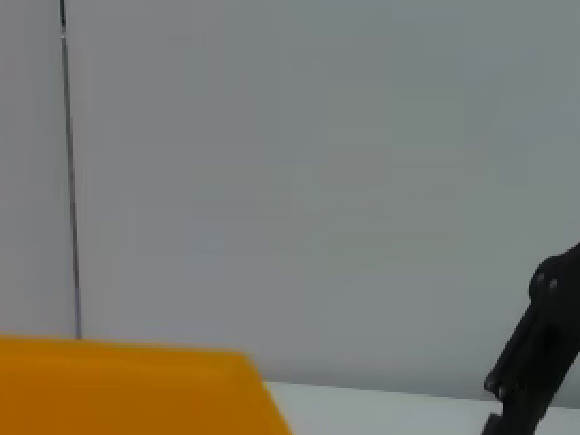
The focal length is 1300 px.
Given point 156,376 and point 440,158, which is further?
point 440,158

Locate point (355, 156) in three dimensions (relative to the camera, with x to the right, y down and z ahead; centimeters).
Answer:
(3.8, -3.6, 75.7)

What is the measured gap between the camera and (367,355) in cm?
78.5

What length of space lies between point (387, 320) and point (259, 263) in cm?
8.5

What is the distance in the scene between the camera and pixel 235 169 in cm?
77.8

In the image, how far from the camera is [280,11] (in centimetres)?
74.8

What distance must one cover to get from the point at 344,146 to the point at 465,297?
0.114m

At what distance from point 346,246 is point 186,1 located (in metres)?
0.173

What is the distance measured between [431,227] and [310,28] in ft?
0.445

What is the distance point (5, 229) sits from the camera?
29.26 inches

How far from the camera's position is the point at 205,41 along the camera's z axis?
0.763 meters

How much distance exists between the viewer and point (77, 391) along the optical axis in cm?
50.4

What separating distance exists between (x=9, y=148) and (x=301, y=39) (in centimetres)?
17.8

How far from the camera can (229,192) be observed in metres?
0.783

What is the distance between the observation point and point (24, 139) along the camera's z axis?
2.485 feet

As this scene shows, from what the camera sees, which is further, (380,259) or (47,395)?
(380,259)

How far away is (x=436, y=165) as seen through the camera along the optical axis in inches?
29.39

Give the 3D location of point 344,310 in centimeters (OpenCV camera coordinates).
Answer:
(3.3, 5.6, 78.2)

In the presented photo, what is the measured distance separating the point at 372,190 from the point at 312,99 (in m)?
0.064

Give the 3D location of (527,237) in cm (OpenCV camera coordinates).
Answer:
(13.6, 1.2, 74.3)

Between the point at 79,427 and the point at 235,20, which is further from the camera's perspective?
the point at 235,20
